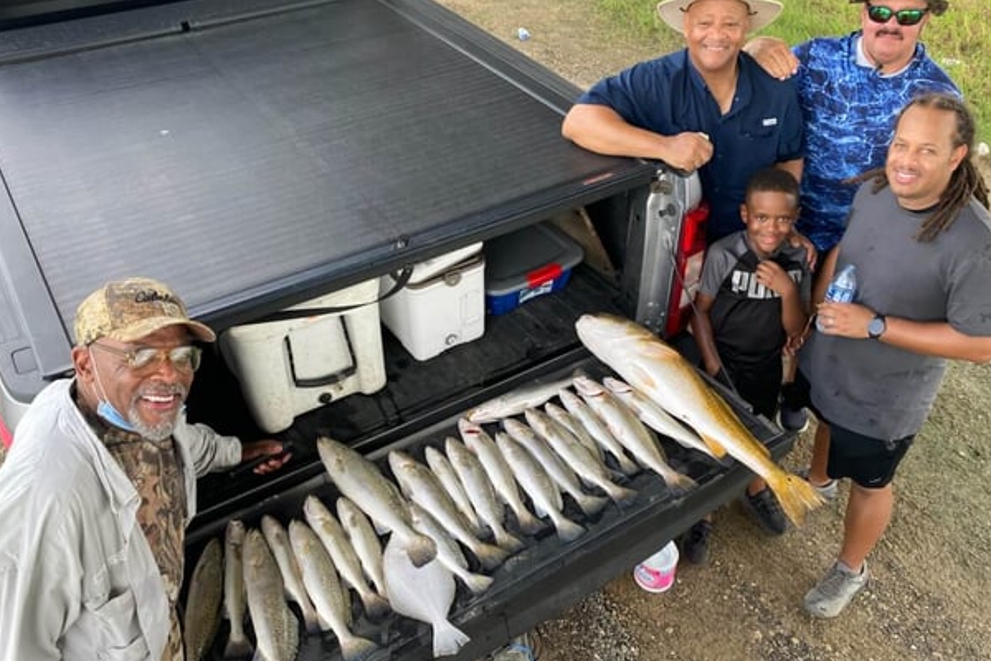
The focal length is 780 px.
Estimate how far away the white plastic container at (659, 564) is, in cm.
361.3
